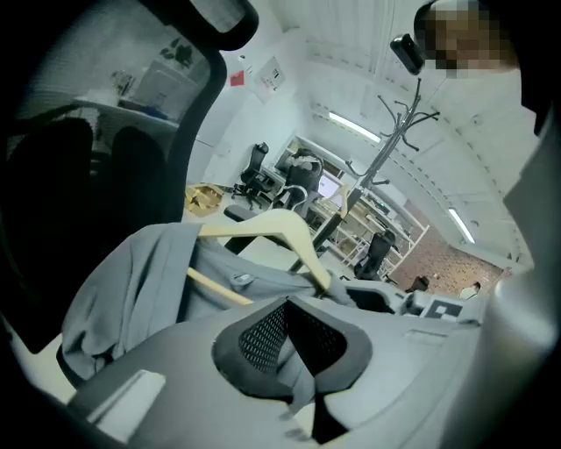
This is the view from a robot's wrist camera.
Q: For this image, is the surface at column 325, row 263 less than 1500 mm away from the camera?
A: nope
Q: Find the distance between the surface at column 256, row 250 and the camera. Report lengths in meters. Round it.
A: 1.46 m
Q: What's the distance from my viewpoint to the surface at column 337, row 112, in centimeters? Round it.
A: 253 cm
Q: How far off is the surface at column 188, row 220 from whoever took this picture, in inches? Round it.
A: 45 in
